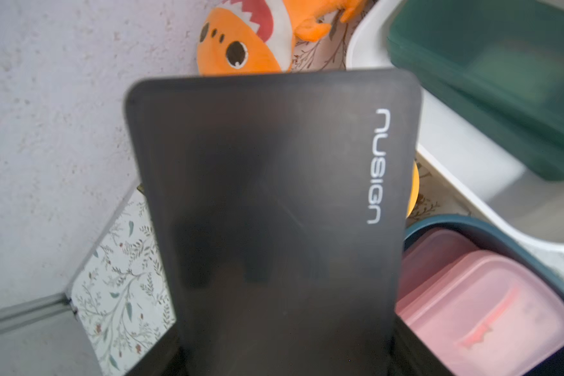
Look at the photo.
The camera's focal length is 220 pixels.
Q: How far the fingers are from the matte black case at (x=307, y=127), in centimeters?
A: 7.7
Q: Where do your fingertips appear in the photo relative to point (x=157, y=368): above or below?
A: above
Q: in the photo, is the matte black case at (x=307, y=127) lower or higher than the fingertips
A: higher
